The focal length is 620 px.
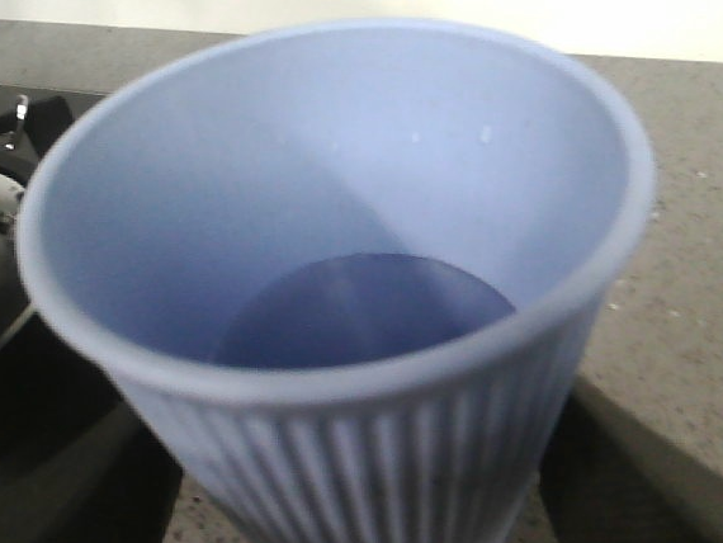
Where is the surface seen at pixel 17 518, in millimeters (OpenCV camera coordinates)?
(-39, 28, 71)

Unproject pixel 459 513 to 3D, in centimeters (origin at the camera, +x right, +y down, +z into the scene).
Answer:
(1.3, 3.2, 8.5)

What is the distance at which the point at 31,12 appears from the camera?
0.49m

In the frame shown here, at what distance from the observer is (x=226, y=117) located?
11.1 centimetres

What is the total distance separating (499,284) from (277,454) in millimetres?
71

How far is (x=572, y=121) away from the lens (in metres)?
0.09

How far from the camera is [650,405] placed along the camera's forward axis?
0.694 feet

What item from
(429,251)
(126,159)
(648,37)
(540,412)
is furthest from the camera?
(648,37)

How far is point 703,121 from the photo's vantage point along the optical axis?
32.0cm

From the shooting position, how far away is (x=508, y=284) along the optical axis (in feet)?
0.40

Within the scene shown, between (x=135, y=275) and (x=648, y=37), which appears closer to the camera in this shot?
(x=135, y=275)

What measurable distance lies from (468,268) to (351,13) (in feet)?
1.06

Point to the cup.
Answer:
(335, 211)

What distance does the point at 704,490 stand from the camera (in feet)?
0.25

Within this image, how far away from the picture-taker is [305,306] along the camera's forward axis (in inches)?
5.32

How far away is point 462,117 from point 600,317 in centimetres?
15.3

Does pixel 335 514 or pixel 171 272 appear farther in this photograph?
pixel 171 272

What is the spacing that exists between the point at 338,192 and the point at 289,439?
7.2 cm
